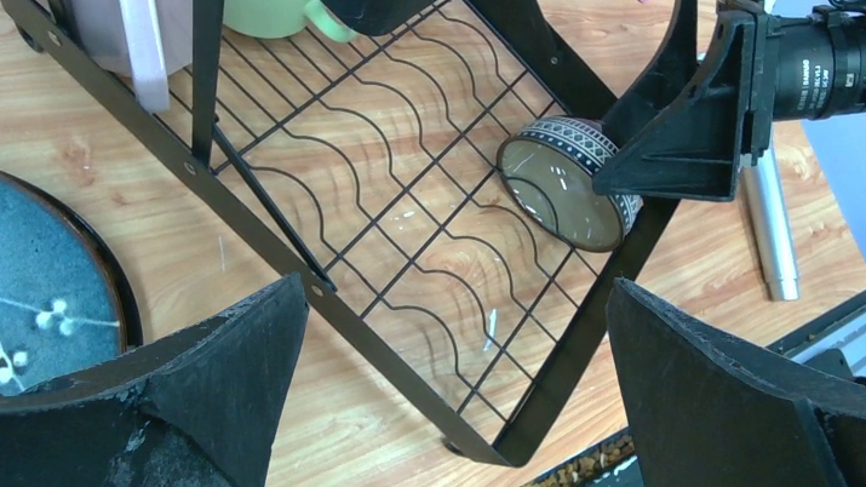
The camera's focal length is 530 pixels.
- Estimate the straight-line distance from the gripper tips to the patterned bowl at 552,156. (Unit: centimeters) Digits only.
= 23.8
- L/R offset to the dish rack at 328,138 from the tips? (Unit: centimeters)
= left: 9.6
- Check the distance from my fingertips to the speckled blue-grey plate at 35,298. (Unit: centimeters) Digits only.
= 22.0
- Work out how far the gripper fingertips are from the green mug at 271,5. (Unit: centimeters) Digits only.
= 28.1
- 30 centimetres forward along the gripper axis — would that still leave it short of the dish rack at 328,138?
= nope
